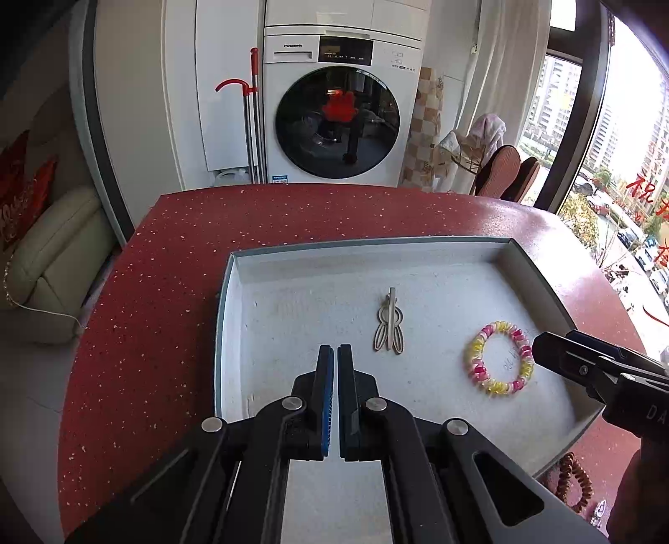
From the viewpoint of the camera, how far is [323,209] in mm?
305

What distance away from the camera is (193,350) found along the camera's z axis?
0.17 meters

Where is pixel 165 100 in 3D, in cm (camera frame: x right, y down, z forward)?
(-48.9, -52.8, 46.6)

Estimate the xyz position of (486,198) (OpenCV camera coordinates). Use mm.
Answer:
(260, -153, 378)

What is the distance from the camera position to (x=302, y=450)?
6.4 centimetres

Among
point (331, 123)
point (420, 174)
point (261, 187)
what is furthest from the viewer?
point (420, 174)

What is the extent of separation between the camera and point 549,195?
0.71 metres

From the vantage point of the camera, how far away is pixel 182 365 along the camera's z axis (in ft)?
0.54

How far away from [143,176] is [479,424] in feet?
3.24

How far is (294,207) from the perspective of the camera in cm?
30.4

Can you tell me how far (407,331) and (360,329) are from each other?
3.7 centimetres

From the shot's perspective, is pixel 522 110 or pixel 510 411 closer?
pixel 510 411

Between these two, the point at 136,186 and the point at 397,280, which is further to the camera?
the point at 136,186

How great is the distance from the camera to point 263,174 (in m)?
1.01

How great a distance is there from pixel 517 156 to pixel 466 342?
753mm

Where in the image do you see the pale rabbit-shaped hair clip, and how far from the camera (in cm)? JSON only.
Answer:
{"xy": [390, 324], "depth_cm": 19.4}

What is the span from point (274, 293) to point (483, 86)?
1.17 metres

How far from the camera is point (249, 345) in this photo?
0.580ft
